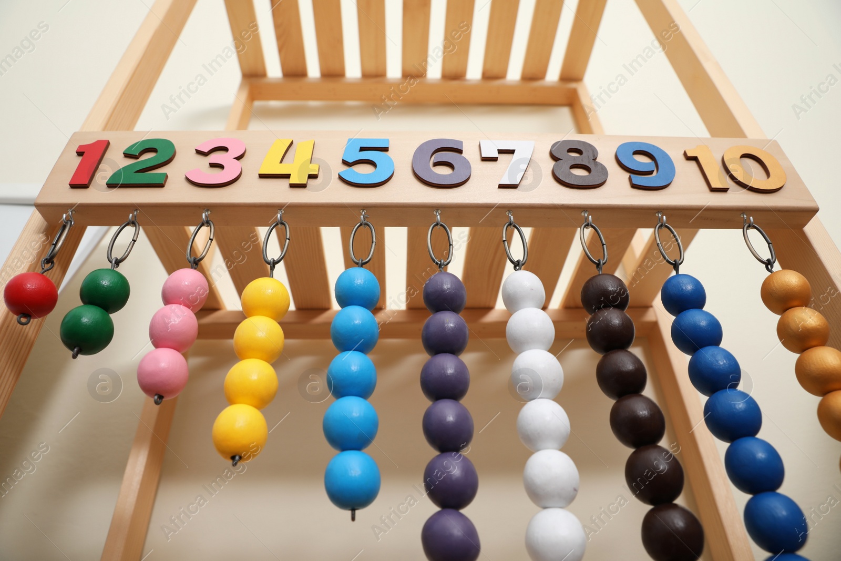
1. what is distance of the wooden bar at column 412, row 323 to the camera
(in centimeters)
36.9cm.
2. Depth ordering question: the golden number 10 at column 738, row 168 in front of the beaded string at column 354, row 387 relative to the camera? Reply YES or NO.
NO.
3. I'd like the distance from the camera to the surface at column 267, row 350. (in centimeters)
23.5cm.
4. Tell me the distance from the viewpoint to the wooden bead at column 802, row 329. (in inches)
9.5in.
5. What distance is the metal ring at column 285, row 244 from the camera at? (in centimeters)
25.1cm.
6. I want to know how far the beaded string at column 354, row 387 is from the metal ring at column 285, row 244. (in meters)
0.065m.
